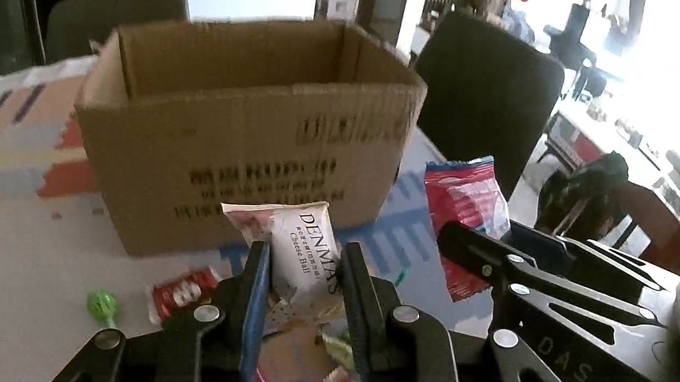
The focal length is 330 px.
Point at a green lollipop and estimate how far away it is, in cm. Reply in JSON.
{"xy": [99, 301], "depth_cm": 19.3}
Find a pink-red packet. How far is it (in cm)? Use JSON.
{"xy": [464, 191], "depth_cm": 15.7}
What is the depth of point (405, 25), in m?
2.51
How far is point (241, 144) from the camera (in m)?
0.20
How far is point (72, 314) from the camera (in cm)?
20.0
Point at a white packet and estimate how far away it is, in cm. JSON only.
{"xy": [298, 233], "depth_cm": 12.5}
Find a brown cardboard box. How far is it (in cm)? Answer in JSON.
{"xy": [193, 118], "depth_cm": 18.1}
